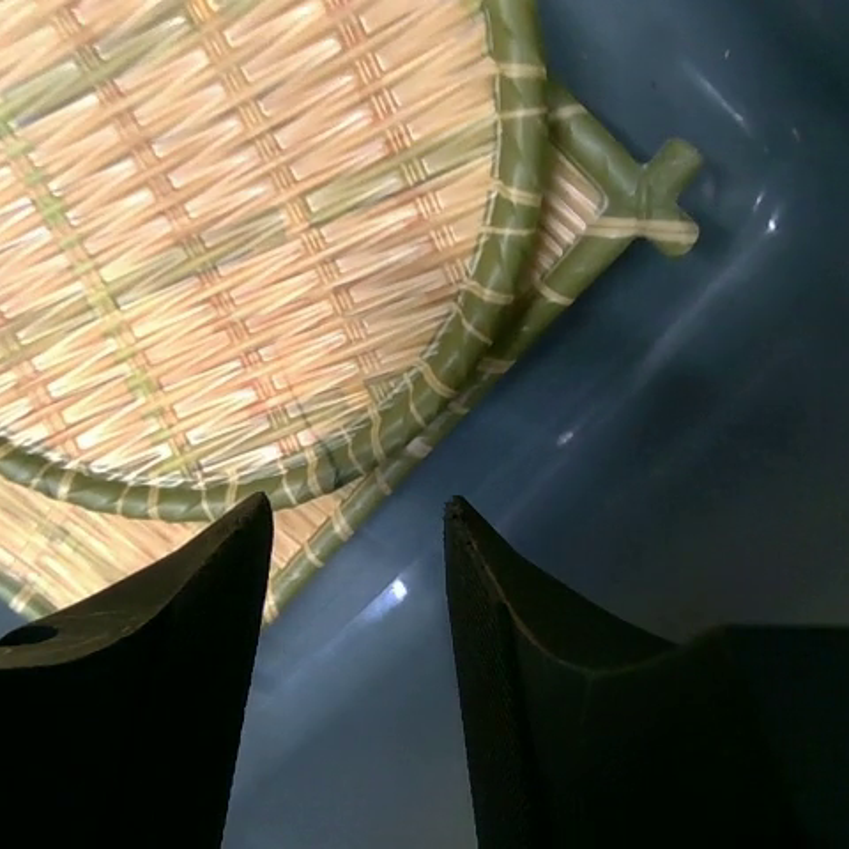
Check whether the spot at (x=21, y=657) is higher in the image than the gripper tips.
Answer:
no
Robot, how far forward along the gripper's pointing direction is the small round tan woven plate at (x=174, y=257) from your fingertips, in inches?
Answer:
around 2.0 in
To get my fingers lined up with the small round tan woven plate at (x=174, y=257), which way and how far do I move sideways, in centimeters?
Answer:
4.3 cm left
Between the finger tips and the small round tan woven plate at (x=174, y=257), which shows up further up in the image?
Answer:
the small round tan woven plate at (x=174, y=257)
